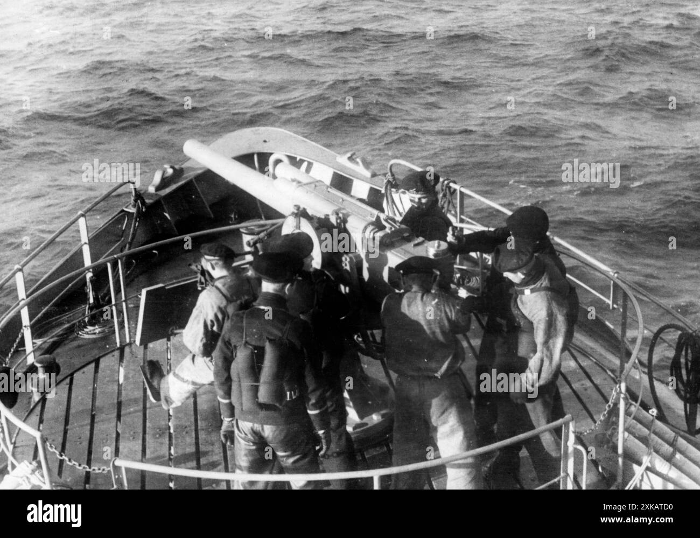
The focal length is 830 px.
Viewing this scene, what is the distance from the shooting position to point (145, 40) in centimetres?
3028

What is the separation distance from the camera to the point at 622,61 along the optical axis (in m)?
25.5

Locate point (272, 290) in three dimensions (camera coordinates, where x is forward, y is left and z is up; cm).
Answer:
(500, 47, -13)

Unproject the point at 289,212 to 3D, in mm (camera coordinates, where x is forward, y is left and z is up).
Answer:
(8242, 605, 559)

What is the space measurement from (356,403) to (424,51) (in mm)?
22225

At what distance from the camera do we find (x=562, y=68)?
24750 mm

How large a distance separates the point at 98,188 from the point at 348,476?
16005 mm

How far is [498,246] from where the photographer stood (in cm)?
563

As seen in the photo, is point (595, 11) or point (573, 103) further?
point (595, 11)

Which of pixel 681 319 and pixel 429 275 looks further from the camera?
pixel 681 319

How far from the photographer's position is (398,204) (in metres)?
7.87

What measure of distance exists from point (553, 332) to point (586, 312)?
377cm

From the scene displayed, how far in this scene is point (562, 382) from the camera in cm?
723

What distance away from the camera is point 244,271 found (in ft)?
22.2

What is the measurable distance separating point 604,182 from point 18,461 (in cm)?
1538

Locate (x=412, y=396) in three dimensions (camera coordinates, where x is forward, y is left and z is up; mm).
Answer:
(5359, -407, -828)

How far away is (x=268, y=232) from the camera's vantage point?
7695 millimetres

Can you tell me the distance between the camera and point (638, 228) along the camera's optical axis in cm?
1684

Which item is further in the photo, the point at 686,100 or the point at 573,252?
the point at 686,100

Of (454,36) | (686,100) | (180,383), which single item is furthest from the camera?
(454,36)

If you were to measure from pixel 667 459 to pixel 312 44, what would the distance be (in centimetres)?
2416
